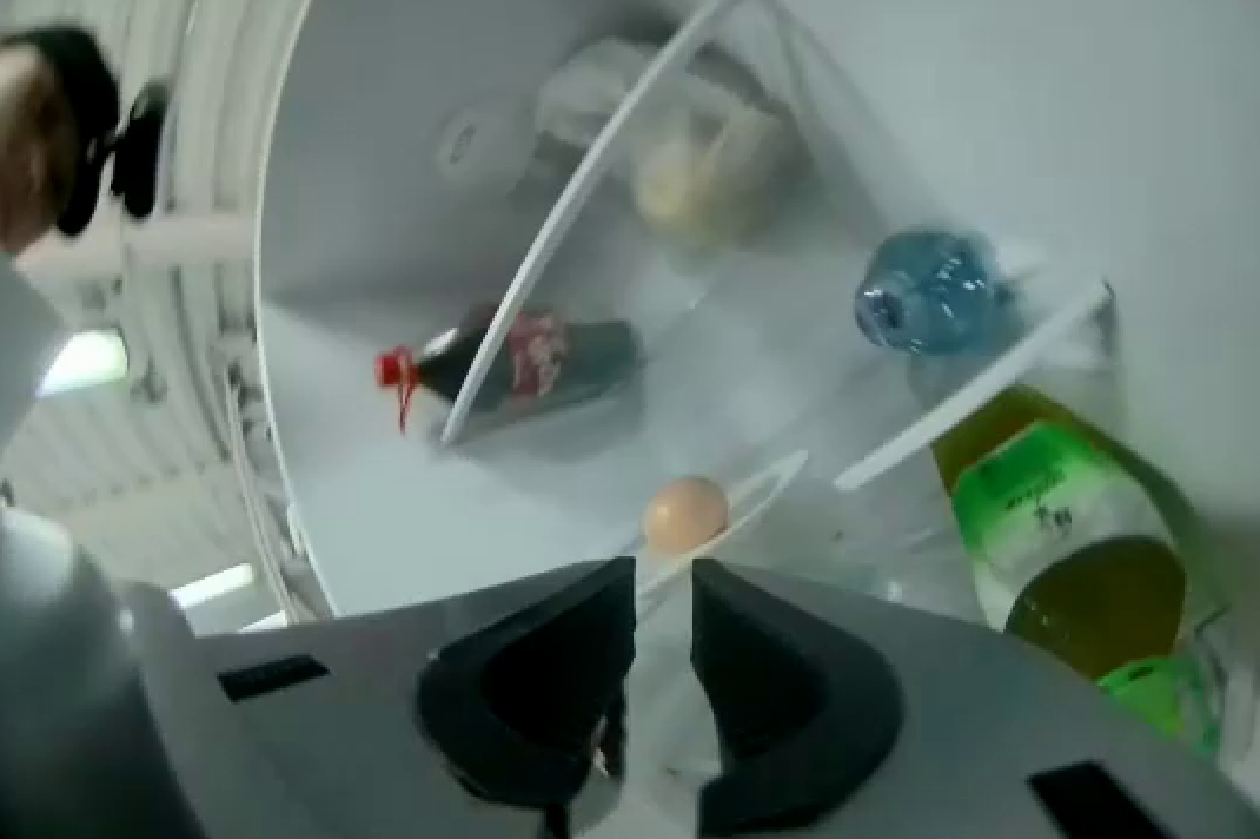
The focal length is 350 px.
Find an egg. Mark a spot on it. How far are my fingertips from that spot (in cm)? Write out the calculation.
Where the fingertips would meet: at (640, 563), depth ≈ 10.7 cm
Egg: at (686, 514), depth ≈ 21.3 cm
Ahead = object depth − fingertip depth = 21.3 − 10.7 = 10.6 cm
Right of the fingertips ≈ 2.2 cm
Down from the fingertips ≈ 2.0 cm
Total distance = √(ahead² + right² + down²) = √(10.6² + 2.2² + 2.0²) = 11.0 cm
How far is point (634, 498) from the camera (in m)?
0.434
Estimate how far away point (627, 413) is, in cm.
52.2
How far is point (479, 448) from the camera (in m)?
0.341
